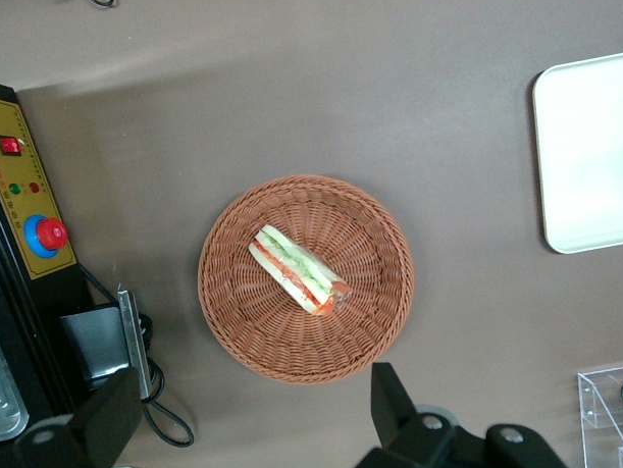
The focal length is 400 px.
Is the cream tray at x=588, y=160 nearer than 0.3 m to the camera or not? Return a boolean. False
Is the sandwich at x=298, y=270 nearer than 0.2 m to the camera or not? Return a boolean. False
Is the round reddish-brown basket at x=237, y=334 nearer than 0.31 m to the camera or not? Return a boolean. False
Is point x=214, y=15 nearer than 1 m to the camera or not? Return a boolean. True
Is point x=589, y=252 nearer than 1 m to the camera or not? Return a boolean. True
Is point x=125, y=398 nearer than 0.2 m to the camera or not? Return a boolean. True
